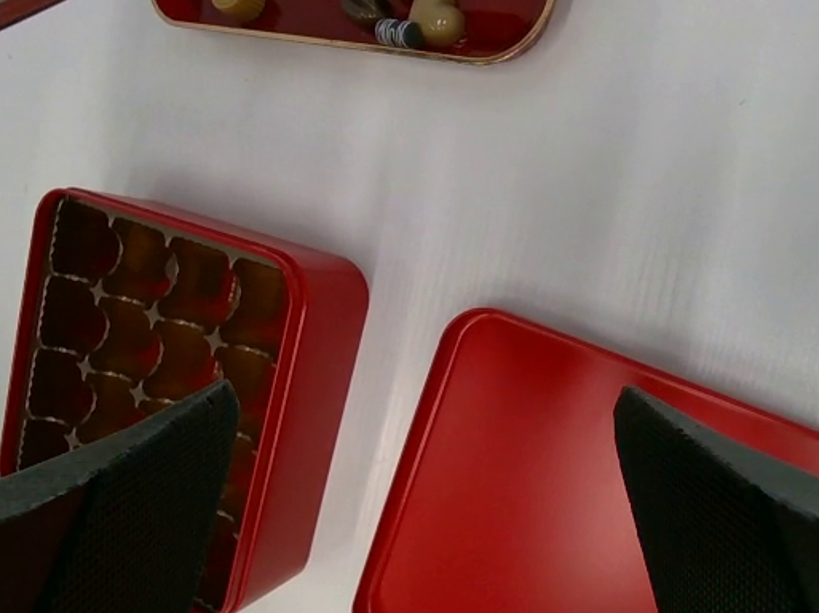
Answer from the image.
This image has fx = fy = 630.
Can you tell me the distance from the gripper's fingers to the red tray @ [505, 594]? approx 18.2 centimetres
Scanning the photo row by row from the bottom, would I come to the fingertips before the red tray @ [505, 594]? No.
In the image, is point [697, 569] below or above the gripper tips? Point [697, 569] appears below the gripper tips in the image.
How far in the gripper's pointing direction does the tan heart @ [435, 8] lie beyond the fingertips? 20.9 centimetres or so.
